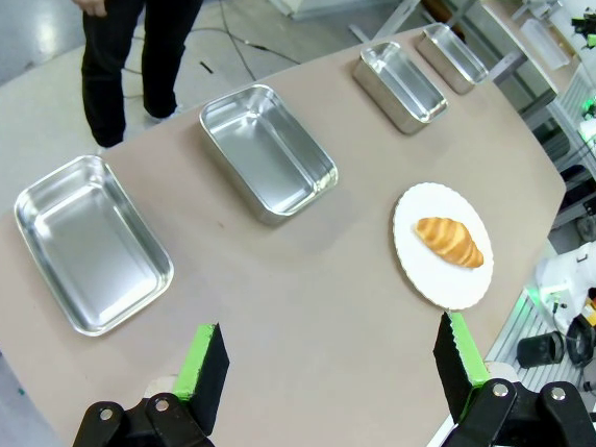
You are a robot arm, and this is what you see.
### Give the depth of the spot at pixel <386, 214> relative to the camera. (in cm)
~58.9 centimeters.

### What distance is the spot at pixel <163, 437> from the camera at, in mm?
~80 millimeters.

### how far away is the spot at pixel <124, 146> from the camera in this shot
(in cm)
~46.3 centimeters.

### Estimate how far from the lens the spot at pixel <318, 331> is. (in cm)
~47.5 centimeters.

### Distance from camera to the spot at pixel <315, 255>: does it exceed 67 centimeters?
No.

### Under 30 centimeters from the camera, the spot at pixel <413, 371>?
No.

